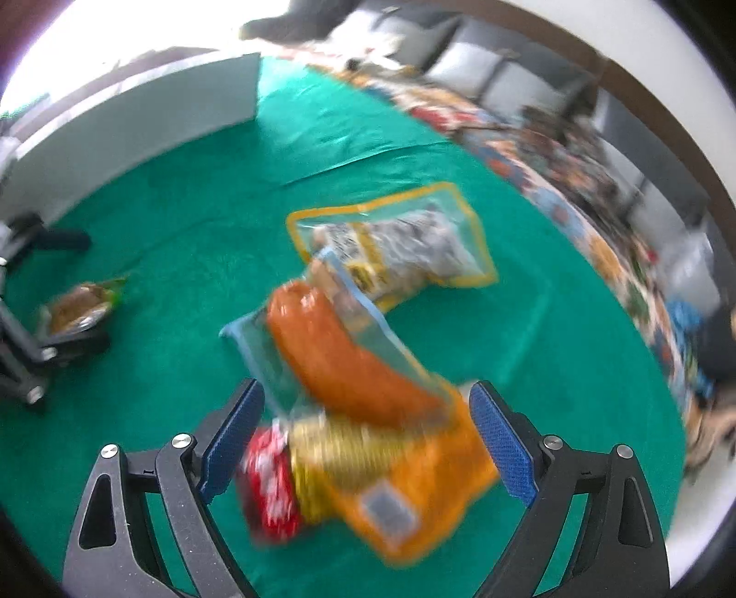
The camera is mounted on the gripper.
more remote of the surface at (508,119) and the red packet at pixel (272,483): the surface at (508,119)
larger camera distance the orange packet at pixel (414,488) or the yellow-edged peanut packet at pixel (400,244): the yellow-edged peanut packet
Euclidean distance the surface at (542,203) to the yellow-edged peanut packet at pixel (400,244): 58 centimetres
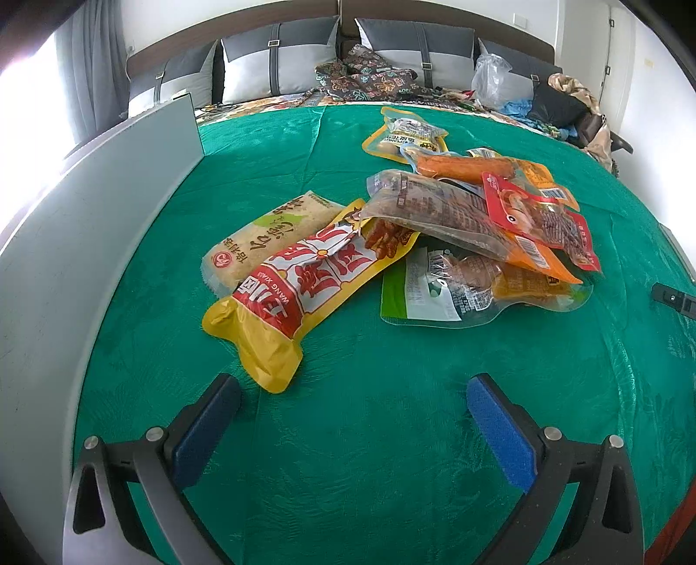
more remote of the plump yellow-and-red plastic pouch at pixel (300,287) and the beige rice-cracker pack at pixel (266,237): the beige rice-cracker pack
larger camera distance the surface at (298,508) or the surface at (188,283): the surface at (188,283)
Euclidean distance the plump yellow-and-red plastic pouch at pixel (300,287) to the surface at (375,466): 9 centimetres
